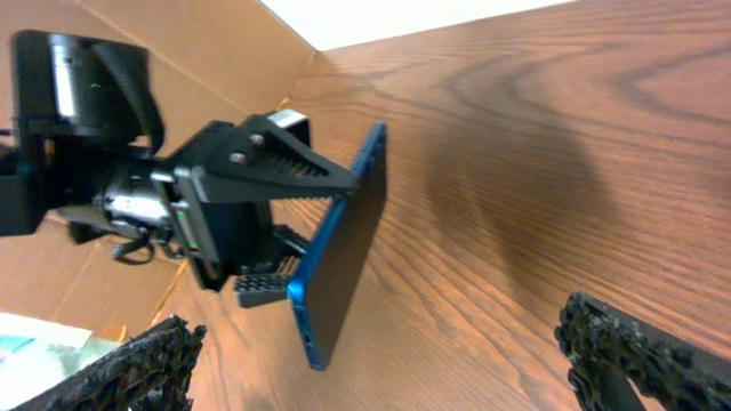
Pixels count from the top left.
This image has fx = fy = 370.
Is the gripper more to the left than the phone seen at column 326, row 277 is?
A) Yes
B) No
B
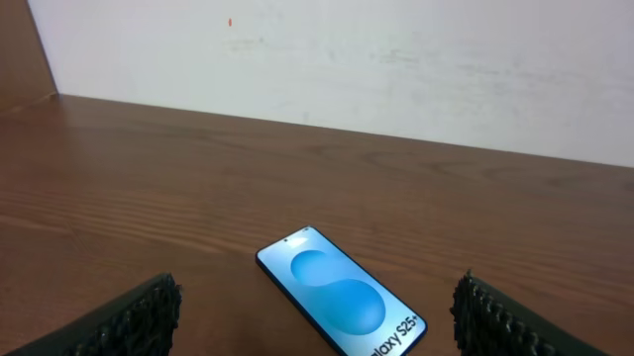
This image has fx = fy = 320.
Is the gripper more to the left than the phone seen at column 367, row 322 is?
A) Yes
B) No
A
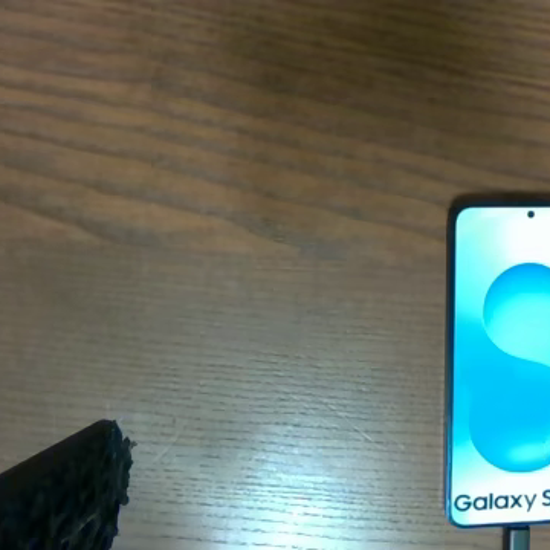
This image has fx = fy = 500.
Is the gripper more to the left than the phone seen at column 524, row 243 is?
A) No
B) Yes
B
